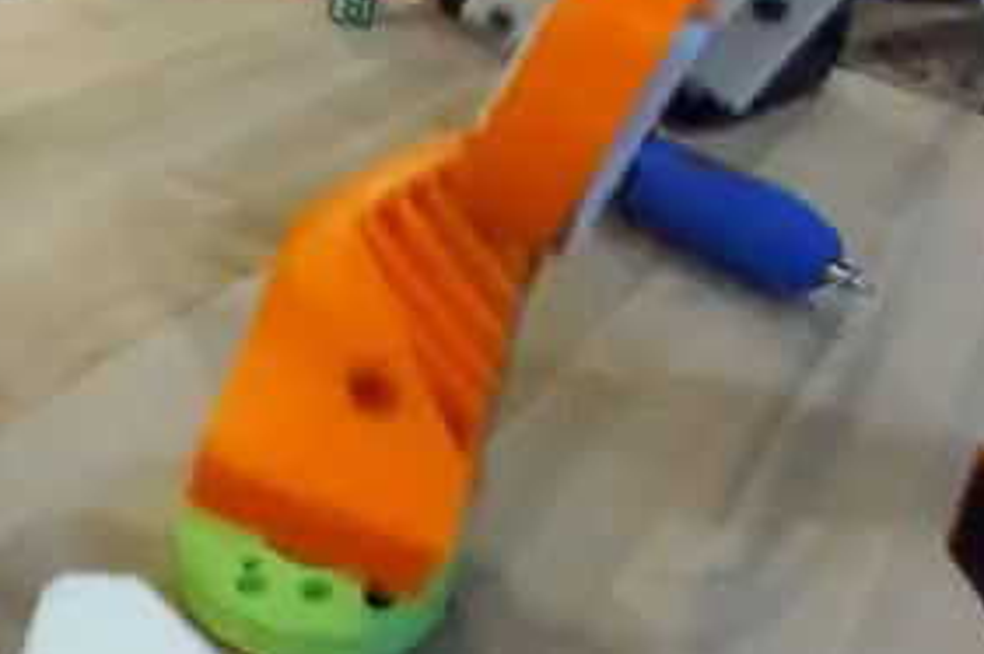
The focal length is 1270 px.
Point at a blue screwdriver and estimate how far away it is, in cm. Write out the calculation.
Position in the image: (705, 204)
Opposite edges: (727, 271), (771, 183)
Size in pixels = √((771 - 727)² + (271 - 183)²) = 98 px
Physical size ≈ 4.6 cm
Distance = focal length × physical size / size in pixels = 1270 × 4.6 / 98 = 59.6 cm
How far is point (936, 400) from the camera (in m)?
0.564
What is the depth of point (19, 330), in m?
0.497
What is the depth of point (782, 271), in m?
0.595
